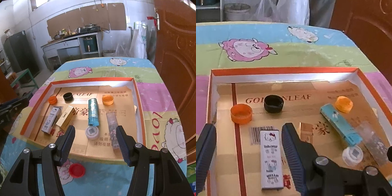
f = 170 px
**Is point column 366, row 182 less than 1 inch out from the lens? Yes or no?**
no

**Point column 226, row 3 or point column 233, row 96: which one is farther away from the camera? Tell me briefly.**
Point column 226, row 3, by depth.

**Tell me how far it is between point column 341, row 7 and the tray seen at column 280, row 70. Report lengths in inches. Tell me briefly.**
33.6 inches or so.

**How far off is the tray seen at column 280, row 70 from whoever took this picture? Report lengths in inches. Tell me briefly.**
It's 11.9 inches away.

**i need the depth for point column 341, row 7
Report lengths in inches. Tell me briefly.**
Around 36.4 inches.

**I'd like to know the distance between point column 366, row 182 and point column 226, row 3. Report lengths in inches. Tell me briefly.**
About 79.9 inches apart.

